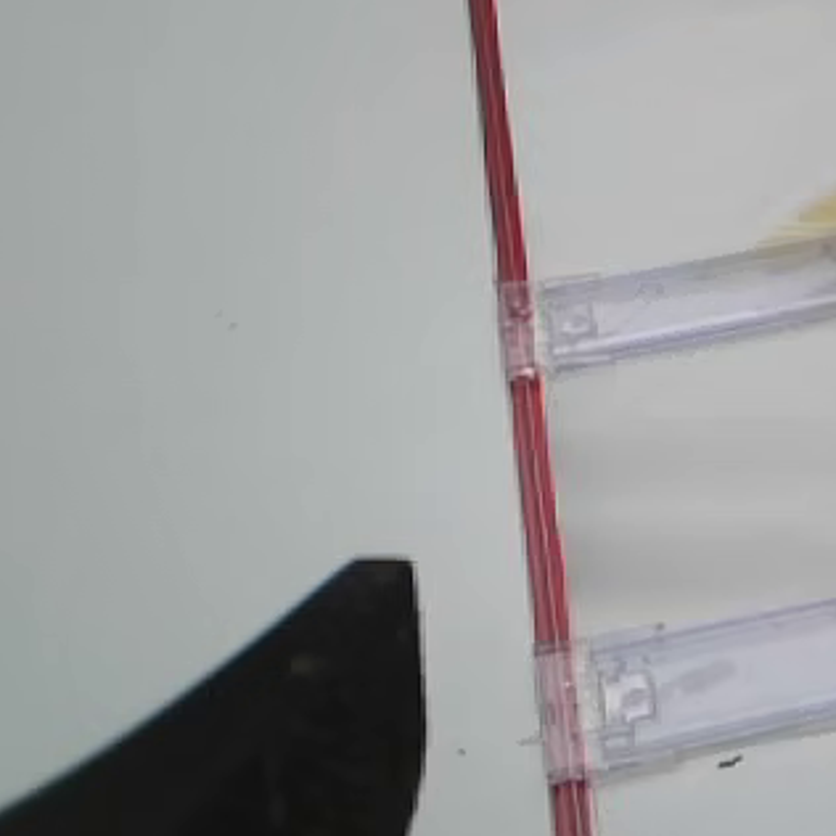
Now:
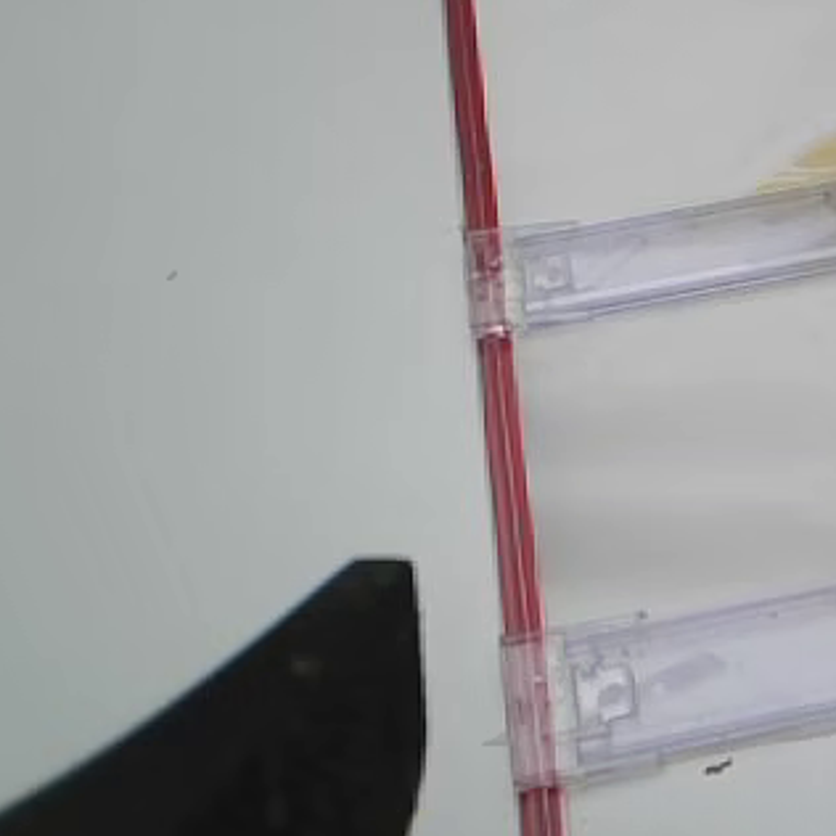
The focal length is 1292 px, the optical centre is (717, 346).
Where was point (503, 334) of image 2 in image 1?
[533, 376]
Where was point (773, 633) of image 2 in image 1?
[780, 642]
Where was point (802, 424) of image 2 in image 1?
[805, 454]
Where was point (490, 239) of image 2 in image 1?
[520, 290]
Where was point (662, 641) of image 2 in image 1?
[679, 650]
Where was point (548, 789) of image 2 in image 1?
[578, 782]
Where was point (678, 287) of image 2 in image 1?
[692, 331]
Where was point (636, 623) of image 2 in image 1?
[655, 633]
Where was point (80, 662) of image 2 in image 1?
[155, 673]
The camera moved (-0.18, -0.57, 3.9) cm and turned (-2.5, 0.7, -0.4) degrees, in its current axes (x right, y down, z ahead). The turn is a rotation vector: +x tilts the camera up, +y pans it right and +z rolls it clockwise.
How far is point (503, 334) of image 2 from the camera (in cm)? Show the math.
In image 1: (533, 376)
Lens distortion: small
Corrected for the turn = (533, 376) rotated by (2.5, -0.7, 0.4) degrees = (517, 318)
Shift in y = 318 - 334 = -16 px
Pixels from centre = 318 - 346 = -28 px
Depth = (focal length * move down - pixels from centre * move ahead) / shift = (1292 * (-0.57) - (-28) * 3.9) / (-16) = (-736.44 - (-109.2)) / (-16) = -627.24 / (-16) = 39.2 cm
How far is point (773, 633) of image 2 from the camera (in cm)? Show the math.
In image 1: (780, 642)
Lens distortion: small
Corrected for the turn = (780, 642) rotated by (2.5, -0.7, 0.4) degrees = (762, 583)
Shift in y = 583 - 633 = -50 px
Pixels from centre = 583 - 346 = 237 px
Depth = (focal length * move down - pixels from centre * move ahead) / shift = (1292 * (-0.57) - 237 * 3.9) / (-50) = (-736.44 - 924.3) / (-50) = -1660.74 / (-50) = 33.2 cm
